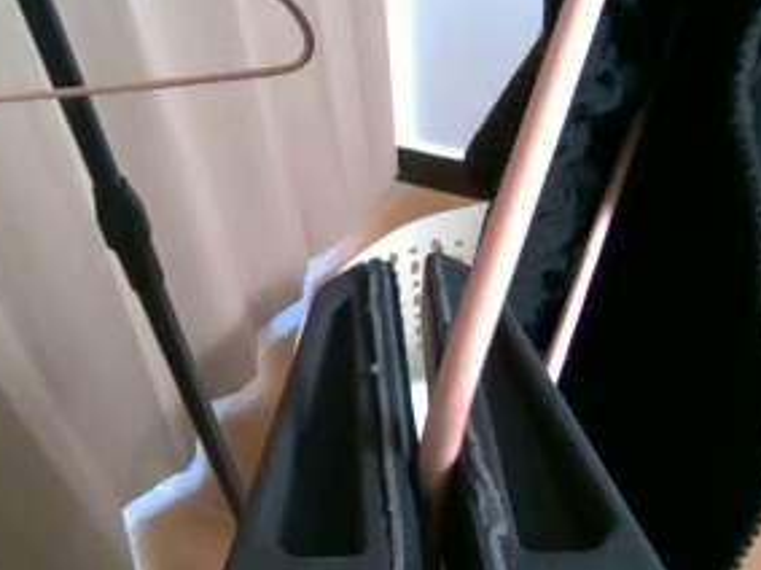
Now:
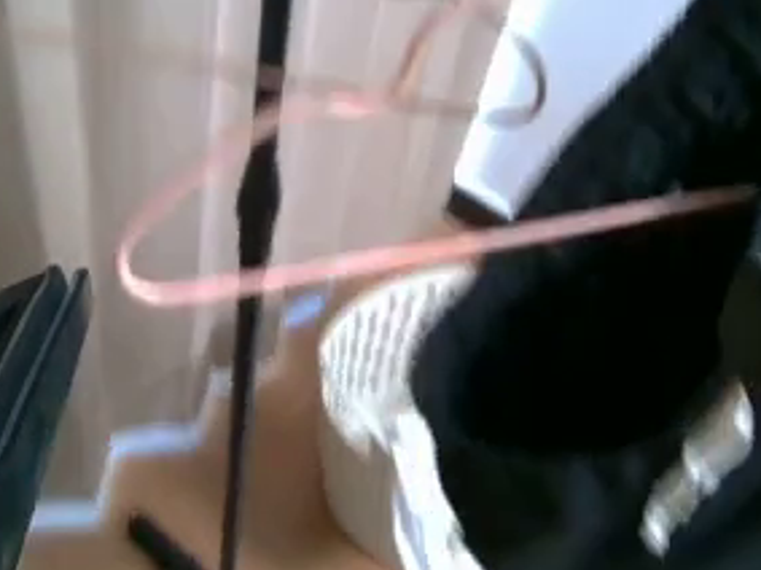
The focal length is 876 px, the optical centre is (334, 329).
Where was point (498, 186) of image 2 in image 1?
[432, 135]
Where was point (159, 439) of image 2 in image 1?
[181, 499]
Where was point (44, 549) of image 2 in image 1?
out of view
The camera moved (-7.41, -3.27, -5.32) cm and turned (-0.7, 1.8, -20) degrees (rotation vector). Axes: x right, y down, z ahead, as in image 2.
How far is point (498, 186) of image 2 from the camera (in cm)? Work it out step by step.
In image 1: (432, 135)
Lens distortion: small
Without the rotation = (432, 135) rotated by (0.7, -1.8, 20) degrees = (467, 165)
Shift in x = 467 − 498 = -31 px
Pixels from centre = 467 − 334 = 133 px
Depth = (focal length × move right − pixels from centre × move ahead) / shift = (876 × (-7.41) − 133 × (-5.32)) / (-31) = (-6491.16 − (-707.56)) / (-31) = -5783.6 / (-31) = 186.6 cm
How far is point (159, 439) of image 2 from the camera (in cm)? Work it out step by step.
In image 1: (181, 499)
Lens distortion: small
Without the rotation = (181, 499) rotated by (0.7, -1.8, 20) degrees = (106, 422)
Shift in x = 106 − 159 = -53 px
Pixels from centre = 106 − 334 = -228 px
Depth = (focal length × move right − pixels from centre × move ahead) / shift = (876 × (-7.41) − (-228) × (-5.32)) / (-53) = (-6491.16 − 1212.96) / (-53) = -7704.12 / (-53) = 145.4 cm
